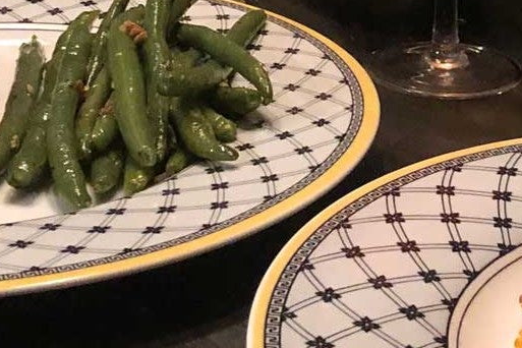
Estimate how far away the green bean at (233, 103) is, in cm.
83.5
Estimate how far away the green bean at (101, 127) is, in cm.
80.1
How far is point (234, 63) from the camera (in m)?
0.86
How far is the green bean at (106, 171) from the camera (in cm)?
77.6
